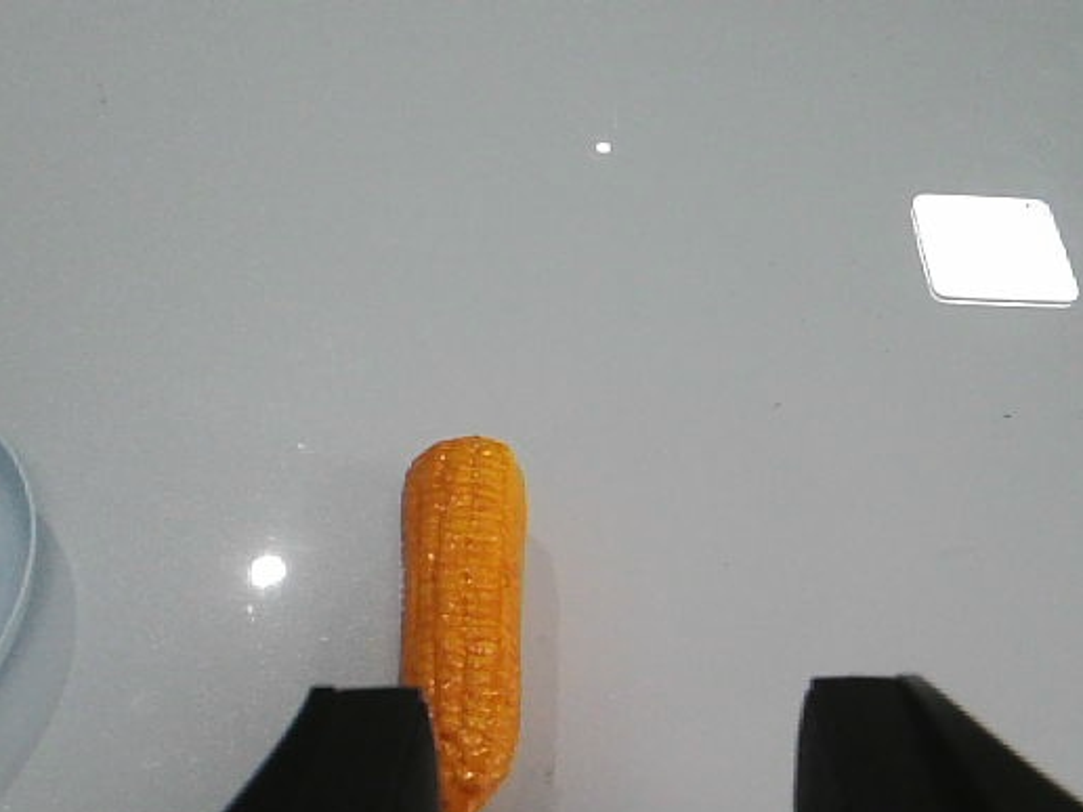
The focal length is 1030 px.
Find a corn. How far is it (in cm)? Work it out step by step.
Position in the image: (466, 483)
Edges: (404, 631), (519, 633)
Size in the image = sqrt((519 - 404)^2 + (633 - 631)^2) = 115 px
Actual size: about 3.7 cm
Depth = focal length * actual size / size in the image = 1030 * 3.7 / 115 = 33.1 cm
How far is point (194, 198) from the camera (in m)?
0.494
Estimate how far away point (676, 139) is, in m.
0.542
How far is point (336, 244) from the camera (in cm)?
48.1
